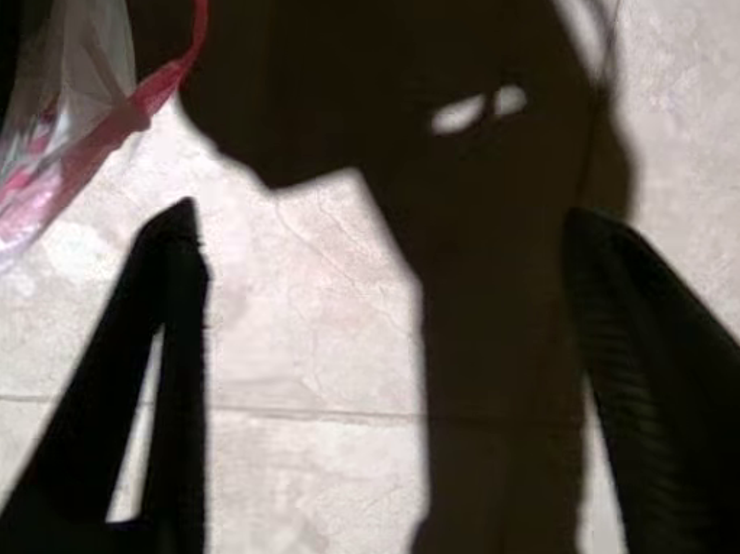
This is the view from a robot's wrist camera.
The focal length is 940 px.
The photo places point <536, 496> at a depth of 576 millimeters.
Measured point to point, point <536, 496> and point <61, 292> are 305 millimeters apart.
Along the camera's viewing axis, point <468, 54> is 466 millimeters out.
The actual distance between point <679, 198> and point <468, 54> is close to 145 millimeters.
